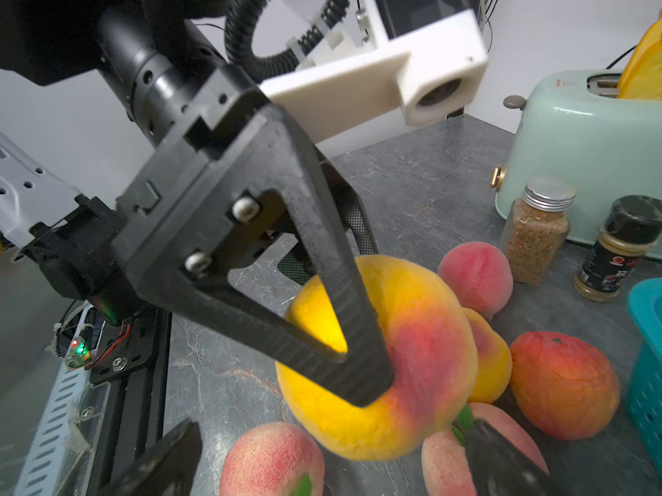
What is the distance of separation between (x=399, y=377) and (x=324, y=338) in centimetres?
2.6

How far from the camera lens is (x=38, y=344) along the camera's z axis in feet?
1.241

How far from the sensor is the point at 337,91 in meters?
0.112

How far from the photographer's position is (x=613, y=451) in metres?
0.218

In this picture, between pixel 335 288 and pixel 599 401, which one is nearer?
pixel 335 288

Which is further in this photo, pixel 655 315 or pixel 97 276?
pixel 97 276

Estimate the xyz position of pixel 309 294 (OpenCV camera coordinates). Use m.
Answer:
(-0.008, 0.017, 0.105)

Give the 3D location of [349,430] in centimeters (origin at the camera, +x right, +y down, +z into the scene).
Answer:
(0.6, 5.5, 9.0)

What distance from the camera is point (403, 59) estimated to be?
10.3 cm

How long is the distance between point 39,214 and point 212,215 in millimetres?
316

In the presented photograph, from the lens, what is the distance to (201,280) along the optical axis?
0.085 meters

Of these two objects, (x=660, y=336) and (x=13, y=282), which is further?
(x=13, y=282)

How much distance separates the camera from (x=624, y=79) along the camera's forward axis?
0.901 feet

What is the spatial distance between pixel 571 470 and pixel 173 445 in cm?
29.0

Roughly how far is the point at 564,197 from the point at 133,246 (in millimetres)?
335

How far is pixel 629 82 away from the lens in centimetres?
26.4

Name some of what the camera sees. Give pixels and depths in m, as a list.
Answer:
- yellow peach [416,344]: 0.090 m

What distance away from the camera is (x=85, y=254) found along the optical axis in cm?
29.9
